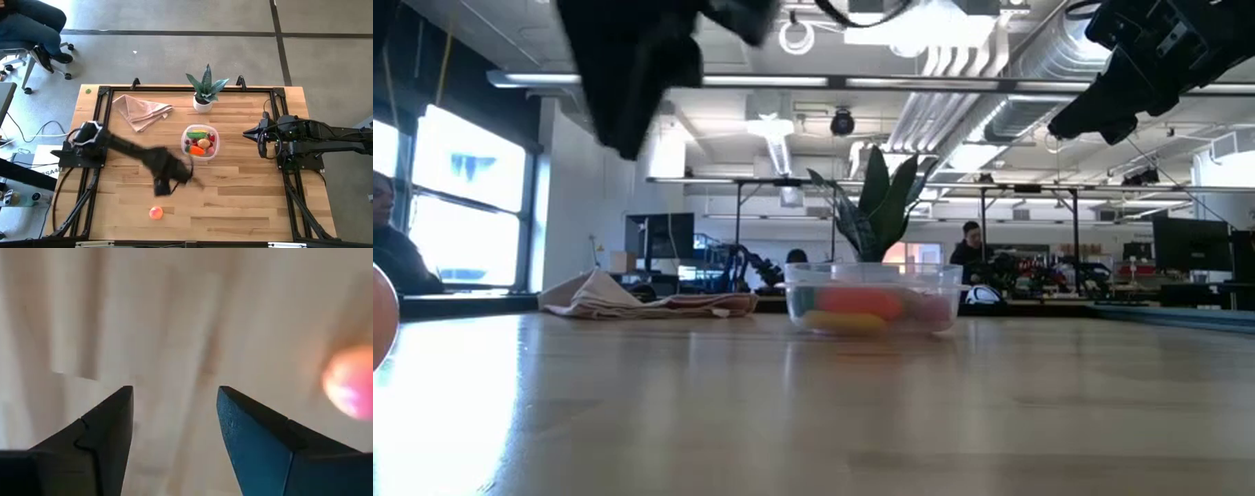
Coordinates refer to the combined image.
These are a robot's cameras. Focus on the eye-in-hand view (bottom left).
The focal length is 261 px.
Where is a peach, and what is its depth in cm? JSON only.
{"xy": [359, 381], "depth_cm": 18.6}
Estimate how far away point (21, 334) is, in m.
0.265
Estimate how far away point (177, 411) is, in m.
0.285
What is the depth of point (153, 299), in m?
0.231
